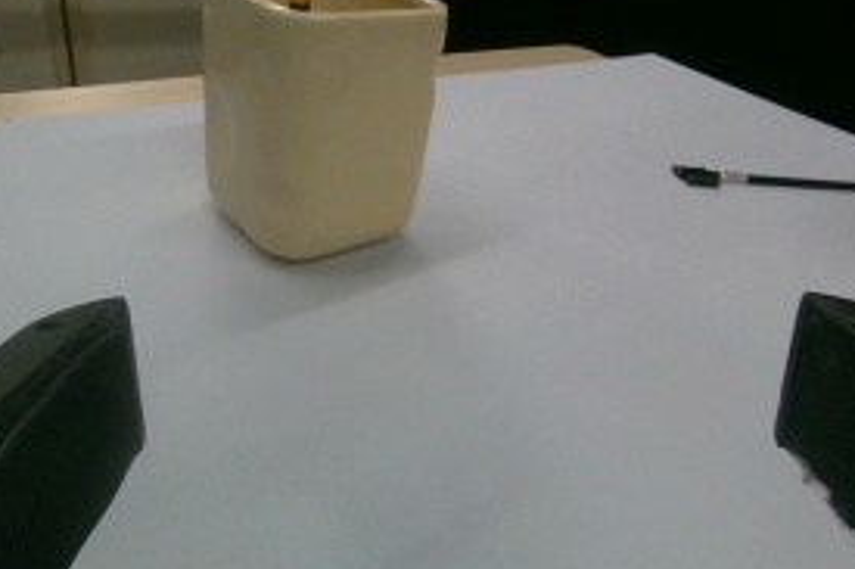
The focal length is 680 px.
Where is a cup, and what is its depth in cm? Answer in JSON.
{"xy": [321, 107], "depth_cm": 25.6}
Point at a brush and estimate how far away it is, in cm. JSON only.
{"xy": [781, 185], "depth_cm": 45.4}
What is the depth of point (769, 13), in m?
1.066
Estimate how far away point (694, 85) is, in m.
0.624
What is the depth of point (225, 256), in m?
0.302
